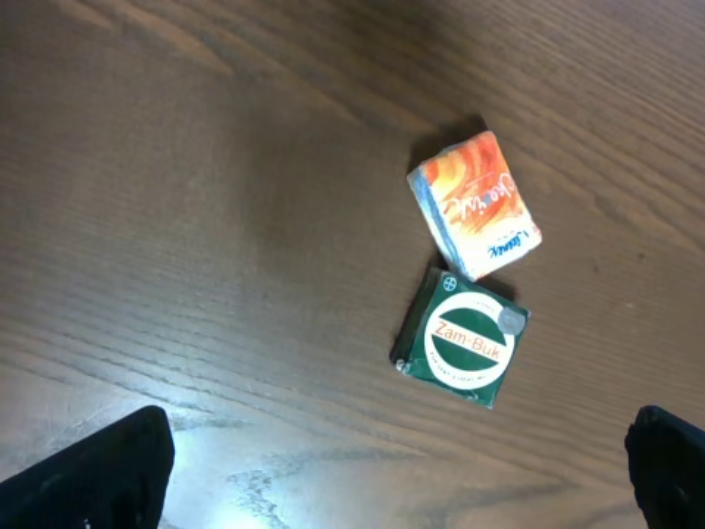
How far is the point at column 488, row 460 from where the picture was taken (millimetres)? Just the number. 295
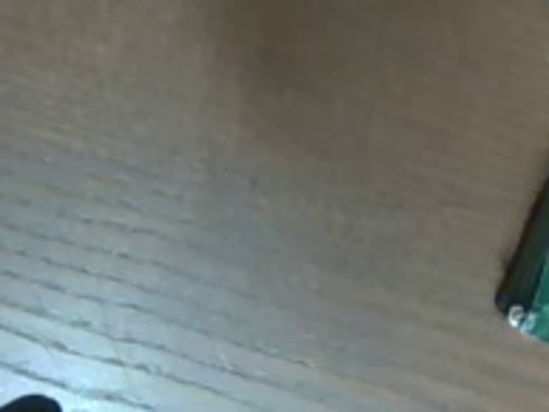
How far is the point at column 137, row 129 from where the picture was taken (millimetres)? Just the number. 275
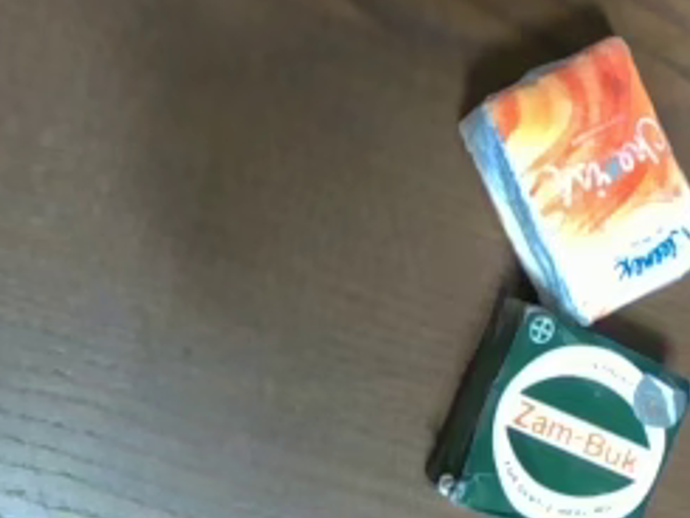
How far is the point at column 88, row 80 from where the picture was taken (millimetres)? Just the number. 265
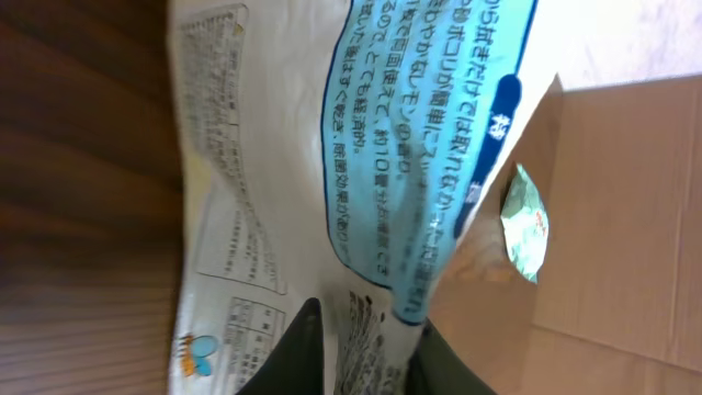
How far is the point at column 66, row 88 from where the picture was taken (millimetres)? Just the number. 105
